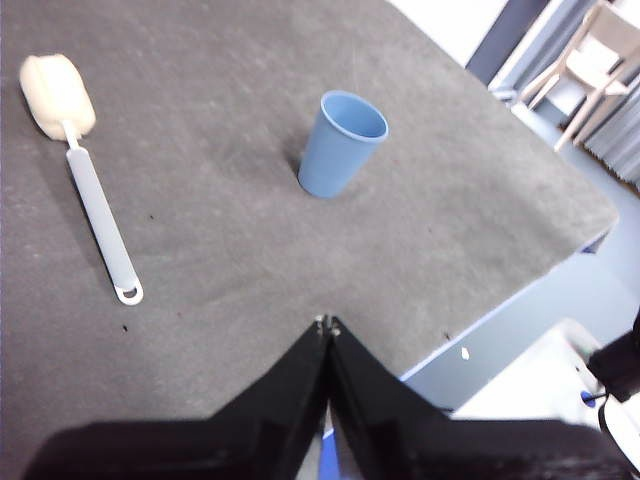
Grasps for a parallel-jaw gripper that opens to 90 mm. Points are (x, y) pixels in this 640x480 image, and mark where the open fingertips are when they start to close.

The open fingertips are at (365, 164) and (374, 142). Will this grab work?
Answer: No

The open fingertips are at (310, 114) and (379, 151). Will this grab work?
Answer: Yes

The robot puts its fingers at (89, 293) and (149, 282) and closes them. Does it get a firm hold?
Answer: No

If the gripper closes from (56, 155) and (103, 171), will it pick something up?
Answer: Yes

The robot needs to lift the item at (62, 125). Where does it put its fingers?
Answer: [[45, 148], [98, 146]]

